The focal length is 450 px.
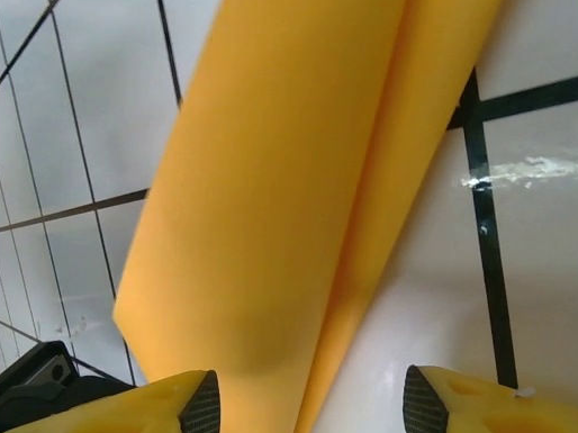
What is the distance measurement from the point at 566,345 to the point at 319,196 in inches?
2.16

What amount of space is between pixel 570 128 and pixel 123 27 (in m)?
0.16

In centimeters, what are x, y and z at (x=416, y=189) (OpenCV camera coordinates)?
(2.7, -0.6, 9.2)

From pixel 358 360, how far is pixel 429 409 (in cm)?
3.8

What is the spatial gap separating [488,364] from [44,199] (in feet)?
0.95

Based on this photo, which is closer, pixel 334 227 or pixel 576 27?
pixel 576 27

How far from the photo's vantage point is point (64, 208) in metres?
0.27

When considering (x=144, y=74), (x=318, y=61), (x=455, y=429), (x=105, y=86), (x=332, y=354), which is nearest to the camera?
(x=455, y=429)

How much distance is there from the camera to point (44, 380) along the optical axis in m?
0.17

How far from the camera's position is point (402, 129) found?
0.09 meters

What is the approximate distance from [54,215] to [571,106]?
0.29 metres

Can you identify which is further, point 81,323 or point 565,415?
point 81,323

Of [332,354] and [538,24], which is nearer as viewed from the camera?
[538,24]

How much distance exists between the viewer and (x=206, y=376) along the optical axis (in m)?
0.09

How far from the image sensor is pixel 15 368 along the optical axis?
166 millimetres

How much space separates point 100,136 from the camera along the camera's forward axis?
209 mm

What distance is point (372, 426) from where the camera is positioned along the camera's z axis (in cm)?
11.6

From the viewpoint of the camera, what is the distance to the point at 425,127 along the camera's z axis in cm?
8.7

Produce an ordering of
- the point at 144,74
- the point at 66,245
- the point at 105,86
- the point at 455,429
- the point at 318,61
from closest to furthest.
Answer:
1. the point at 455,429
2. the point at 318,61
3. the point at 144,74
4. the point at 105,86
5. the point at 66,245

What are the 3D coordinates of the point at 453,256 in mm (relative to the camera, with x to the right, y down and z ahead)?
(34, 8, 91)

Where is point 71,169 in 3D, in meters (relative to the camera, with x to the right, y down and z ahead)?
(-0.118, -0.026, 0.244)

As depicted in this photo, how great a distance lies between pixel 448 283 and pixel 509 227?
0.02m

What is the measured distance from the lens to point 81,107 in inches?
8.62
